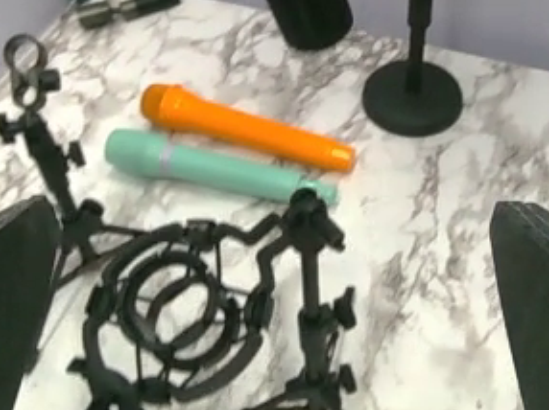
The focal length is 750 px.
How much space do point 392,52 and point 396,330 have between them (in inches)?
14.30

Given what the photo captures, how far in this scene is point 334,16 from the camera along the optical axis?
371 mm

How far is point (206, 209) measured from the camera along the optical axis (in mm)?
748

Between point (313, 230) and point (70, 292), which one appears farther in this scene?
point (70, 292)

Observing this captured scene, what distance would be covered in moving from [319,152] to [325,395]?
274mm

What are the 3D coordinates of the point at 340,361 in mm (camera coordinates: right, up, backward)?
(56, -129, -639)

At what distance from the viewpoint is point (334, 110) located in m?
0.82

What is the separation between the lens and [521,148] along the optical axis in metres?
0.77

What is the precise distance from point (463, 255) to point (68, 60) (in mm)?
521

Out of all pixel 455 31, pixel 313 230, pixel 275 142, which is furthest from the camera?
pixel 455 31

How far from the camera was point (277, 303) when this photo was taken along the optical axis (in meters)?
0.68

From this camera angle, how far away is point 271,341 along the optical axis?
656 mm

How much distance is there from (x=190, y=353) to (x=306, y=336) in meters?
0.11

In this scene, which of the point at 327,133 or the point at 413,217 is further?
the point at 327,133

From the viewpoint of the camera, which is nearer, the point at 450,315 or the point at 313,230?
the point at 313,230

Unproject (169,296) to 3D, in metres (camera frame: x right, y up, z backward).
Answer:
(-0.056, -0.049, -0.418)

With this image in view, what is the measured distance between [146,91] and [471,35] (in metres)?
0.39

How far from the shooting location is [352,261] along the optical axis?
699 mm

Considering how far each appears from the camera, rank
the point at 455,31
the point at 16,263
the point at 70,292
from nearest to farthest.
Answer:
the point at 16,263, the point at 70,292, the point at 455,31

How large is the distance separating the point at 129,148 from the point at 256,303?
41.3 cm

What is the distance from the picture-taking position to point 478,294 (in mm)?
668

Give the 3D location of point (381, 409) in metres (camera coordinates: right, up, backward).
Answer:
(0.086, -0.161, -0.612)

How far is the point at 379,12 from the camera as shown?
895 millimetres
